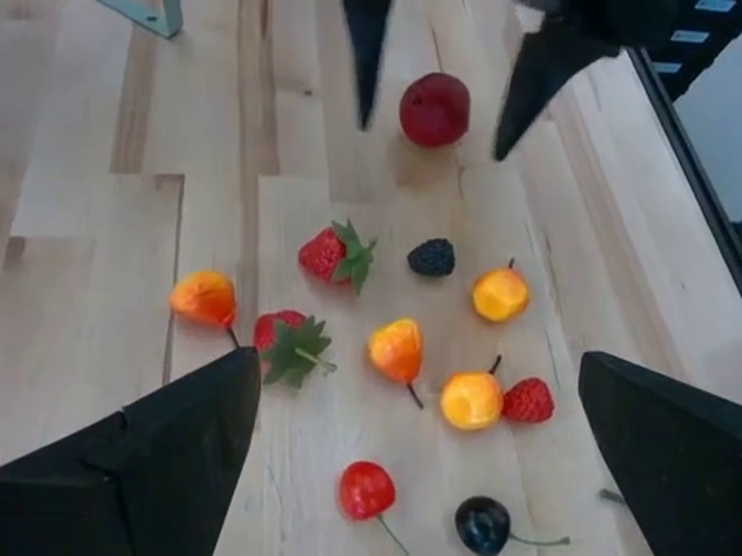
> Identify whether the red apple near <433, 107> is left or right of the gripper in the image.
right
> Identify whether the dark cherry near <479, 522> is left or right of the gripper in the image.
right
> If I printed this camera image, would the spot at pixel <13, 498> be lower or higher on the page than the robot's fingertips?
lower
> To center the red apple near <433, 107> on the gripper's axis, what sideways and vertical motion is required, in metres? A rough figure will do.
0.02 m right, 0.05 m up
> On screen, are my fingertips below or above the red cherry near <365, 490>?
above
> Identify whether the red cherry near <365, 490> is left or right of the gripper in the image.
left
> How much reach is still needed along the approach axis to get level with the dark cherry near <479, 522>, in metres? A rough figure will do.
0.08 m
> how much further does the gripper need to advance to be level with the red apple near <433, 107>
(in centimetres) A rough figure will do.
23 cm
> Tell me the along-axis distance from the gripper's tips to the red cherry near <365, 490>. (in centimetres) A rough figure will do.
8 cm
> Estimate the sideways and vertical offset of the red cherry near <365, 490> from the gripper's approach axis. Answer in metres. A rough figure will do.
0.02 m left, 0.11 m down
